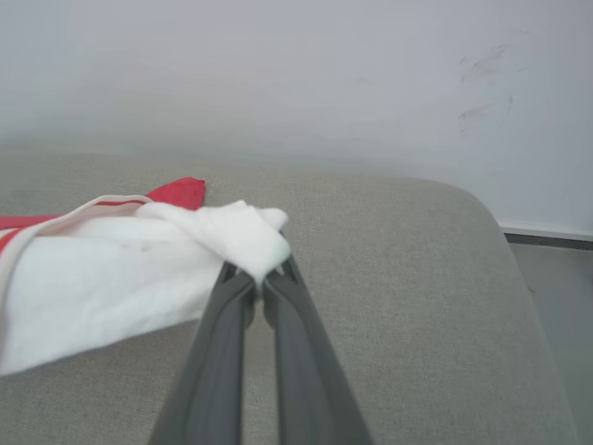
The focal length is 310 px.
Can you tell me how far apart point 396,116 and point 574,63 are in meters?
0.267

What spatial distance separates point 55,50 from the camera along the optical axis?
19.80 inches

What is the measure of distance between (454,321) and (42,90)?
0.833m

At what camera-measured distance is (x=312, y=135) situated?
633 mm

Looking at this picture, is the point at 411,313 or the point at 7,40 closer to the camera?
the point at 411,313

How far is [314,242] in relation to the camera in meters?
0.396

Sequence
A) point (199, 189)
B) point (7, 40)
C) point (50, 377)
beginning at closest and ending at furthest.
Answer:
point (50, 377), point (199, 189), point (7, 40)

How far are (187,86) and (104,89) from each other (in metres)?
0.181

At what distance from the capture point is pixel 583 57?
19.58 inches

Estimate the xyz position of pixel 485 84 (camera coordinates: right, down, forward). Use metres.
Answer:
(0.311, -0.229, 0.539)

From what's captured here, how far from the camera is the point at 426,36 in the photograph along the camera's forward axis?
484mm

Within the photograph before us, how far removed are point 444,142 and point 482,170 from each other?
11.9 centimetres

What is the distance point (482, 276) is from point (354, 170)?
14.12 inches

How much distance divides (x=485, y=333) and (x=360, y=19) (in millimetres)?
453

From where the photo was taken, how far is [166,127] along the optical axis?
0.630 metres

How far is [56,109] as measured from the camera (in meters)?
0.604

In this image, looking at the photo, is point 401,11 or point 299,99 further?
point 299,99

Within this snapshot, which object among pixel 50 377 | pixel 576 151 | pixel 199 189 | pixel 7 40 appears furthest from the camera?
pixel 576 151

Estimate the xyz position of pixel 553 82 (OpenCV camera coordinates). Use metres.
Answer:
(0.415, -0.227, 0.530)

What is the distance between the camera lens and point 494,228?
46.7cm

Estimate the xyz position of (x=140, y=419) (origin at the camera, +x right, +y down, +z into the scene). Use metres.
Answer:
(-0.143, 0.182, 0.264)

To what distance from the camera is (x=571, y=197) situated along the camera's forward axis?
2.400ft

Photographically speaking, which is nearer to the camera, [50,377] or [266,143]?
[50,377]
